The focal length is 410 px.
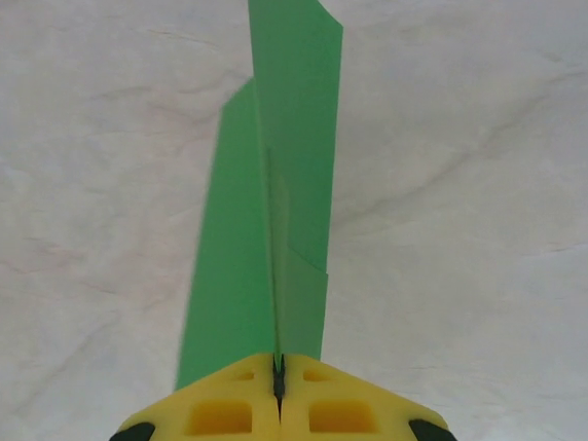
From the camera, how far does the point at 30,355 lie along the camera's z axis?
0.339 meters

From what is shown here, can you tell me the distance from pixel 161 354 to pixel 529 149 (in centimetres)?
28.9

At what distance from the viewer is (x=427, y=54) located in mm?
271

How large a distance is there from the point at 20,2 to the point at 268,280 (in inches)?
14.66

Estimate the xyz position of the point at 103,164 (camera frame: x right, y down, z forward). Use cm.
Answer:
(-16.2, -4.7, 33.6)

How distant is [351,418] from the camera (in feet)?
0.235

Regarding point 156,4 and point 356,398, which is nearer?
point 356,398

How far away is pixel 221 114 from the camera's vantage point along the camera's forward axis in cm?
30.9

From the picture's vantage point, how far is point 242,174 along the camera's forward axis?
30.1 centimetres

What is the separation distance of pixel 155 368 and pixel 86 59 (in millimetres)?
275

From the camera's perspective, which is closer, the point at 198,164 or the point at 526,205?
the point at 526,205

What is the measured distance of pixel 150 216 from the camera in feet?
1.044

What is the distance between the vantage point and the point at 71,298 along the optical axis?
13.10 inches

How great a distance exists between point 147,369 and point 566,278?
29.1cm

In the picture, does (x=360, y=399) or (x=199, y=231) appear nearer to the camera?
(x=360, y=399)

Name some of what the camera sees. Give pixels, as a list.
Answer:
- paper plane (267, 214)

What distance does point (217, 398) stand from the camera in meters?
0.070

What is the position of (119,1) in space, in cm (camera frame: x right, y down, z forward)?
(-15.4, -19.3, 34.8)
